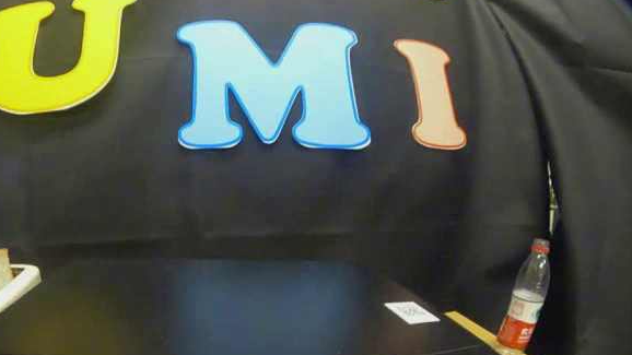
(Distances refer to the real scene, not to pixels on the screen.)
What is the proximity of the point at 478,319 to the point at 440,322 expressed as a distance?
0.701 m

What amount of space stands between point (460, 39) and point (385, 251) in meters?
0.691

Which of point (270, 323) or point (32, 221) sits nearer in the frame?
point (270, 323)

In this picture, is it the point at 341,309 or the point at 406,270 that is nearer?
the point at 341,309

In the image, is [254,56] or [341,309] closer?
[341,309]

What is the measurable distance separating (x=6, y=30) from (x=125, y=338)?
2.326 ft

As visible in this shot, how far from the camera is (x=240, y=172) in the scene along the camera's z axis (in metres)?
0.581

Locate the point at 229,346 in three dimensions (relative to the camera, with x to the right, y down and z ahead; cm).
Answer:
(-4.1, 10.0, 15.9)

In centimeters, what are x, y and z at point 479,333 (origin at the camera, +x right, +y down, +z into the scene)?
(33.9, 30.2, 55.7)

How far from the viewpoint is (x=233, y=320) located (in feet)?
0.632

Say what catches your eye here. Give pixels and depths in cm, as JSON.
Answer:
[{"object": "toaster oven", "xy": [223, 329], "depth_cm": 17.9}]

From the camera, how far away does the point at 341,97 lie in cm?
66.4

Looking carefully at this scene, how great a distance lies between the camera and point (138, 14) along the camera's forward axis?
540 mm

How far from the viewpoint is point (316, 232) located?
0.625 m

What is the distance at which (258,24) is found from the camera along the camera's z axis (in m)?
0.623

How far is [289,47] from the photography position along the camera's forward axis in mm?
637

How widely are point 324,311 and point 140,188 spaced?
0.422 metres

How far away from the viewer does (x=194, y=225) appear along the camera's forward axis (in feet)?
1.789
